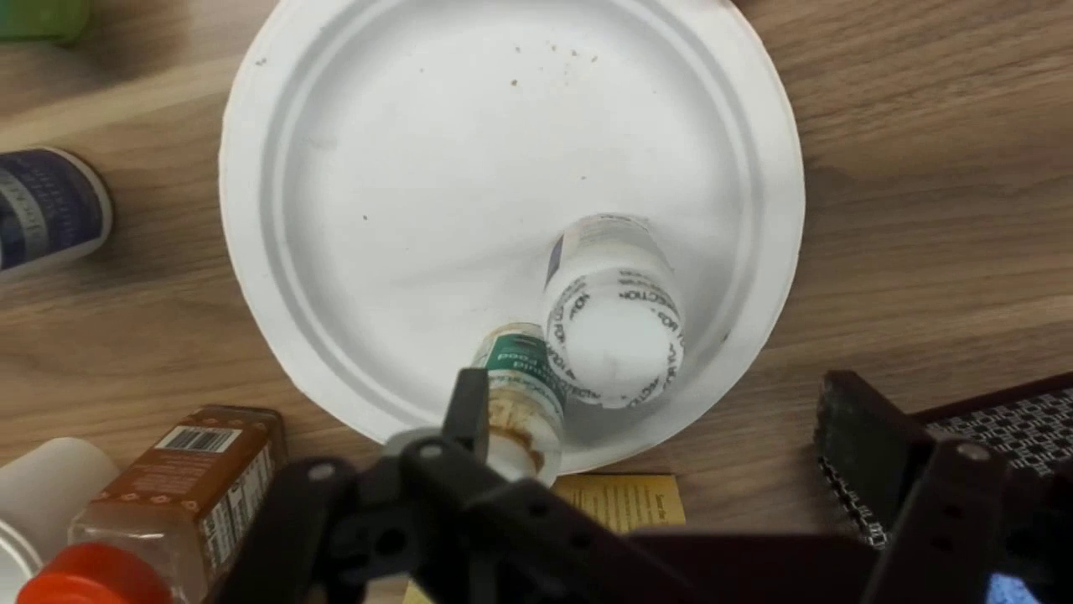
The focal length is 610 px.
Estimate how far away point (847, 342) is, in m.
0.261
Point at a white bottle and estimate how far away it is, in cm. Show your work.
Pixel: (613, 328)
Edge pixels: (546, 313), (679, 309)
Size in the image = √((679 − 546)² + (313 − 309)²) = 133 px
Physical size ≈ 3.9 cm
Distance = focal length × physical size ÷ size in the image = 610 × 3.9 ÷ 133 = 17.9 cm
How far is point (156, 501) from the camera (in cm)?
22.7
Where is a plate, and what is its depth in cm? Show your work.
Pixel: (445, 124)
Edge pixels: (226, 236), (800, 236)
Size in the image = 800 − 226 = 574 px
Physical size ≈ 22.0 cm
Distance = focal length × physical size ÷ size in the image = 610 × 22.0 ÷ 574 = 23.4 cm
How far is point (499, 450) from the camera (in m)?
0.192
